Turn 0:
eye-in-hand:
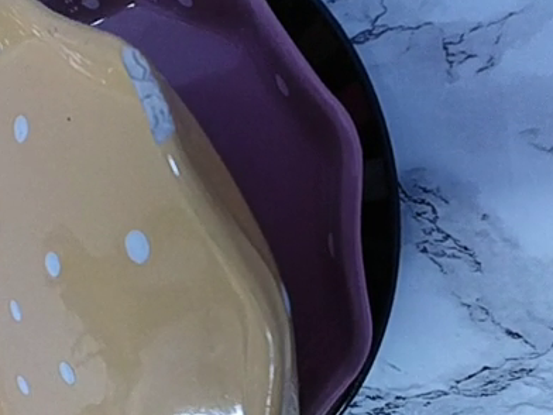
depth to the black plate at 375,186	123mm
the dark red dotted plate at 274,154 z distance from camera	126mm
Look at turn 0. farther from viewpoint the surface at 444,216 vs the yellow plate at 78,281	the surface at 444,216
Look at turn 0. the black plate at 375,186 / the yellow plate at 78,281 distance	83mm
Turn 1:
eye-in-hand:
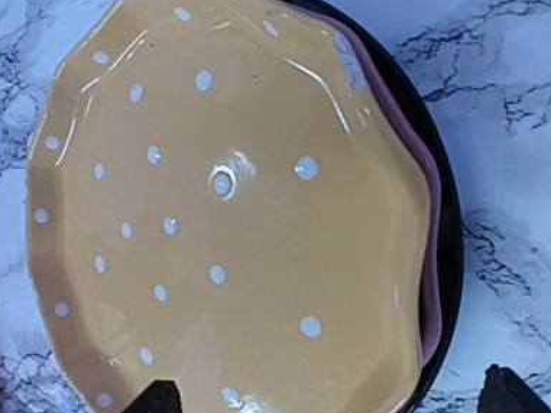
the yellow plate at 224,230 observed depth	173mm
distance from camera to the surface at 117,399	209mm
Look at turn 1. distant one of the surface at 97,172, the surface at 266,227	the surface at 97,172
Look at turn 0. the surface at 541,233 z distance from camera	136mm
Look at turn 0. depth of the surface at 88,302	122mm
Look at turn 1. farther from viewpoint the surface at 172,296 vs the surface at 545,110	the surface at 172,296
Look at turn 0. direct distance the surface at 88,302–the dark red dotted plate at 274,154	63mm
